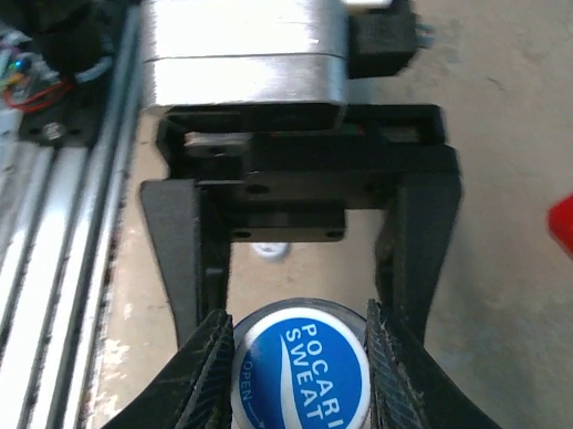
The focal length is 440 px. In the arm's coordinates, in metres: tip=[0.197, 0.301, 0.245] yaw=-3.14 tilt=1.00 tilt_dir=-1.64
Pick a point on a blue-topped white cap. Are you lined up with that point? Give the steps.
Blue-topped white cap: pixel (300, 396)
Where the gripper would land if it went straight down: (301, 330)
Error right in the picture: about -0.001 m
Error up in the picture: about -0.014 m
Picture right, in the arm's axes = (cos(yaw), sin(yaw)) = (cos(-3.14), sin(-3.14)) = (-1.000, -0.002)
Picture up, in the arm's axes = (-sin(yaw), cos(yaw)) = (0.002, -1.000)
Move = error right * picture right + error up * picture up = -0.001 * (-1.000, -0.002) + (-0.014) * (0.002, -1.000) = (0.001, 0.014) m
Target = tip + move = (0.197, 0.301) + (0.001, 0.014) = (0.198, 0.315) m
Length of the move = sqrt(0.001^2 + 0.014^2) = 0.014 m
Lined up (within 0.02 m)? 0.014 < 0.02, so yes
